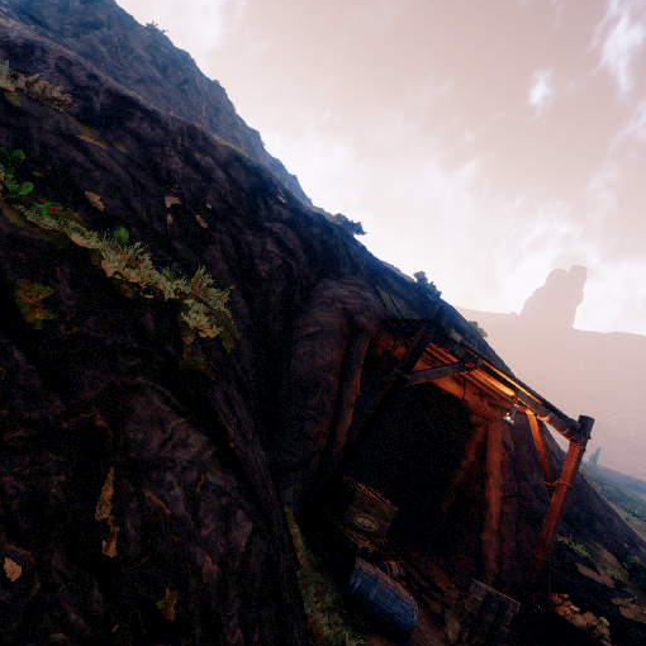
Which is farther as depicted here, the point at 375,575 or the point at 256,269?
the point at 256,269

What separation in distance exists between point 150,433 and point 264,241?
7.56 m

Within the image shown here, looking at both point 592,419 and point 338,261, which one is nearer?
point 592,419

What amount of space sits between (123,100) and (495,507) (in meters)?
15.2

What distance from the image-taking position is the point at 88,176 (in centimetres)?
712

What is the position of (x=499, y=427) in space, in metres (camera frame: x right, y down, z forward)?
(4.75, 2.78, 11.45)

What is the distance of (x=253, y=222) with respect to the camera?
10.5 meters

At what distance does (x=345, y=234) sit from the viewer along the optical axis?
14582 millimetres

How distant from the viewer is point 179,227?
7.97 m

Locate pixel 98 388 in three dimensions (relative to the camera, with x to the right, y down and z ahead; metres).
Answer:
(-1.62, 0.46, 2.86)

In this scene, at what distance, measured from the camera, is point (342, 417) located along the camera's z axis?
8.65 meters

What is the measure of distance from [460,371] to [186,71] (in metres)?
35.5

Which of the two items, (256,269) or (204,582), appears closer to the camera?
(204,582)

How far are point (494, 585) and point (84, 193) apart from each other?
1155 cm

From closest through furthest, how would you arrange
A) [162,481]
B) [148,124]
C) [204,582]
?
1. [204,582]
2. [162,481]
3. [148,124]

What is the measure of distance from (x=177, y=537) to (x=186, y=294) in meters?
2.67

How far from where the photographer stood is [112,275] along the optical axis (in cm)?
376

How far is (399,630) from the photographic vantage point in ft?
19.2

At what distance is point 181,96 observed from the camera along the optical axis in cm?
3066

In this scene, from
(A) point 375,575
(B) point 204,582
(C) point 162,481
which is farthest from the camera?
(A) point 375,575

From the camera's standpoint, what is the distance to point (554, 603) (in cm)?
850

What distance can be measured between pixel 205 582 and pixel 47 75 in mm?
13497

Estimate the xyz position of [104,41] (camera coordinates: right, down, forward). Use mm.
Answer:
(-15572, -20088, 26859)
